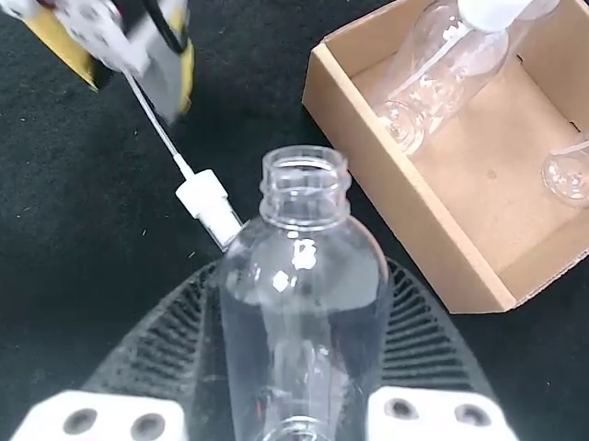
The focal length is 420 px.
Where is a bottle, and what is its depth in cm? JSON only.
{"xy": [304, 271], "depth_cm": 12.2}
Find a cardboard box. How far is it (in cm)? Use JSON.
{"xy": [469, 207], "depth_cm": 24.1}
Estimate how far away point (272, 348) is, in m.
0.123
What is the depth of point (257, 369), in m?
0.127
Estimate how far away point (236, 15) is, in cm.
26.5
